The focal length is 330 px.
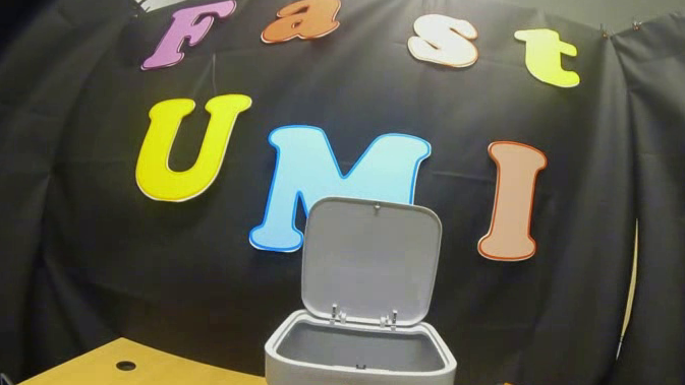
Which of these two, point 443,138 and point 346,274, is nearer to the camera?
point 346,274

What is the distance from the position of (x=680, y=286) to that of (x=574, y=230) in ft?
1.033

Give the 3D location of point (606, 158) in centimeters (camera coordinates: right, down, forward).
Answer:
(64.4, -13.6, 62.4)

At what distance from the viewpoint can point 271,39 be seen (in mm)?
793

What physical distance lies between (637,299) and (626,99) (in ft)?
2.083

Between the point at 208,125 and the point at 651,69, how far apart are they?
1.187 meters

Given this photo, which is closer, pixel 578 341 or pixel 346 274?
pixel 346 274

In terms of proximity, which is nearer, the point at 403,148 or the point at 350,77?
the point at 403,148

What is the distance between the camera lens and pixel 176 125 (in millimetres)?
743

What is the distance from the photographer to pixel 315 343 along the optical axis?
43.1cm

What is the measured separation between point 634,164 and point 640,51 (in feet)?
1.523

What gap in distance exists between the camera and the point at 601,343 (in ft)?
1.663

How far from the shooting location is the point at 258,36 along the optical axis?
2.628ft

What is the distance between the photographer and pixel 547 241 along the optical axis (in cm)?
63.9

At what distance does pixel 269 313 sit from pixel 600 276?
783mm

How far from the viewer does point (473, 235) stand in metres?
0.641

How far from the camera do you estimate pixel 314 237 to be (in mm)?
451

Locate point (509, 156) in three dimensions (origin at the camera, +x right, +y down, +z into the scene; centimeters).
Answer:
(36.1, -10.3, 65.4)

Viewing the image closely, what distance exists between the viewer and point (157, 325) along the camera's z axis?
68.6 centimetres

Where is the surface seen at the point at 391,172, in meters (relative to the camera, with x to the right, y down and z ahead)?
(0.097, -0.048, 0.657)

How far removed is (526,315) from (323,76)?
814 millimetres
